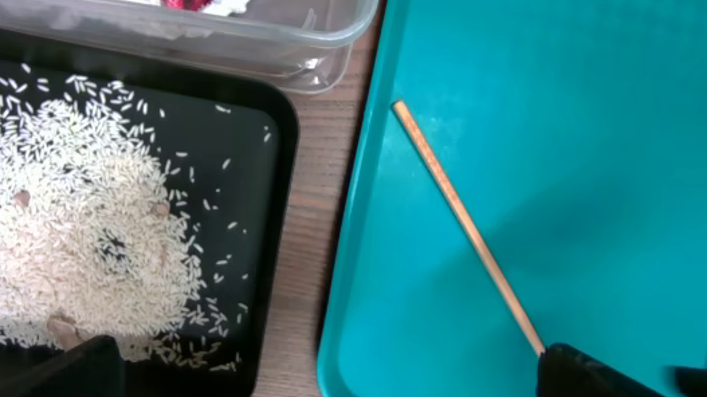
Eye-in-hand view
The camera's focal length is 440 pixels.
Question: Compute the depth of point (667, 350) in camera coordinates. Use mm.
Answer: 326 mm

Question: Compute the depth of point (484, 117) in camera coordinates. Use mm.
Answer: 291 mm

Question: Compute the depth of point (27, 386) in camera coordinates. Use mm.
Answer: 65 mm

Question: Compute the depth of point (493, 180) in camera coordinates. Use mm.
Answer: 295 mm

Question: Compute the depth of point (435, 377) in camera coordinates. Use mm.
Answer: 298 mm

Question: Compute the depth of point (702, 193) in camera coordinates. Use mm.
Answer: 321 mm

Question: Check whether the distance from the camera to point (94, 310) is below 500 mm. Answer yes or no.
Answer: Yes

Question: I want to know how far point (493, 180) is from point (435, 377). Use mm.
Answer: 139 mm

